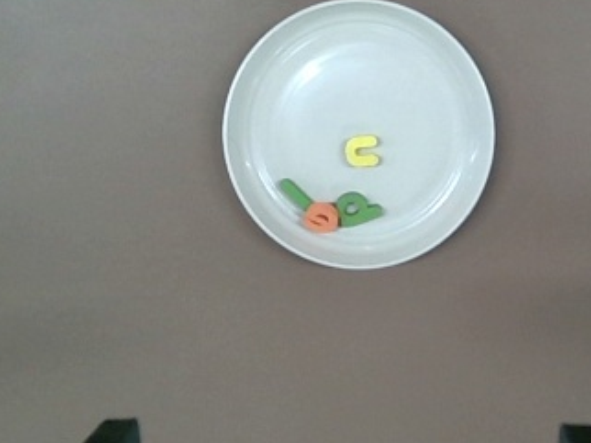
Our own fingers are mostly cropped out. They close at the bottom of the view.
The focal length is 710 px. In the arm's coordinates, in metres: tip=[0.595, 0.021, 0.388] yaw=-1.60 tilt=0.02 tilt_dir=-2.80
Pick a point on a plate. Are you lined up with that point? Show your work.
Plate: at (355, 100)
Where the gripper would land: (380, 193)
Error right in the picture ≈ -0.018 m
Error up in the picture ≈ 0.072 m
Picture right, in the arm's axes = (cos(yaw), sin(yaw)) = (cos(-1.60), sin(-1.60)) = (-0.029, -1.000)
Picture up, in the arm's axes = (-sin(yaw), cos(yaw)) = (1.000, -0.029)
Move = error right * picture right + error up * picture up = -0.018 * (-0.029, -1.000) + 0.072 * (1.000, -0.029) = (0.073, 0.016) m
New position = tip + move = (0.595, 0.021) + (0.073, 0.016) = (0.668, 0.037) m
Distance to move = sqrt(0.073^2 + 0.016^2) = 0.075 m
Lined up (within 0.02 m)? 0.075 >= 0.02, so no
